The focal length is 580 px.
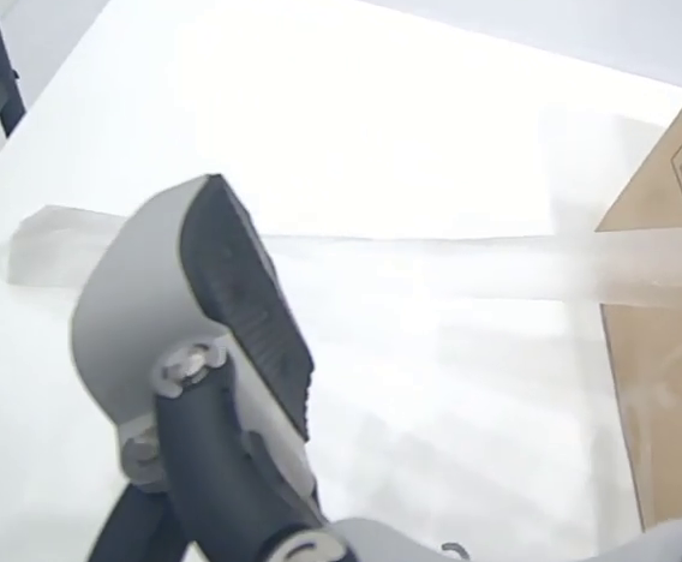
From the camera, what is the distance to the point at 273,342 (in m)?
0.107

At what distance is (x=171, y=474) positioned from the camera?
8.3 centimetres

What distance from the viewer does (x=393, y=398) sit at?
0.300 meters

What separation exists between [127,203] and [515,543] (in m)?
0.262

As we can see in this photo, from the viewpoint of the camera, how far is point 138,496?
95 millimetres

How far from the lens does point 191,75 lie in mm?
403

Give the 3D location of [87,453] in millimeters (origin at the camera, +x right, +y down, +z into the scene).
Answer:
(-99, 68, 278)

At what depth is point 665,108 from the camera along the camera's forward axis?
1.495 ft

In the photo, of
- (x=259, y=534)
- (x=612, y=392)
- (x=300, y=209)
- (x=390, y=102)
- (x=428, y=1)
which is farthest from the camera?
(x=428, y=1)

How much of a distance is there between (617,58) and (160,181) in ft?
5.689

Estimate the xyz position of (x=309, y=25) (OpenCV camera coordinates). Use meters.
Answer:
(-0.029, -0.197, 0.448)

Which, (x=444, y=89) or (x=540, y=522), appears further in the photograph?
(x=444, y=89)

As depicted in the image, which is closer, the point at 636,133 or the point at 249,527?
the point at 249,527

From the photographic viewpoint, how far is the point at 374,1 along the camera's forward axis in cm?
156.7

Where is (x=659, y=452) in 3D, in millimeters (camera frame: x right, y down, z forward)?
(150, 86, 260)

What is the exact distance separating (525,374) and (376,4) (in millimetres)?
1499

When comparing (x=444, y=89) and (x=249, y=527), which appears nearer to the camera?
(x=249, y=527)

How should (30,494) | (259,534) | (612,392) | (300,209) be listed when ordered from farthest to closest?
(300,209) → (612,392) → (30,494) → (259,534)

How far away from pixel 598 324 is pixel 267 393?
0.288 meters

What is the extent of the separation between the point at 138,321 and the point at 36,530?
208mm

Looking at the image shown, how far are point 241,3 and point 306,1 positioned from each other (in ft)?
0.162

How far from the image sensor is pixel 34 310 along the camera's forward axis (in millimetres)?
309

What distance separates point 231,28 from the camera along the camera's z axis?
1.418 feet
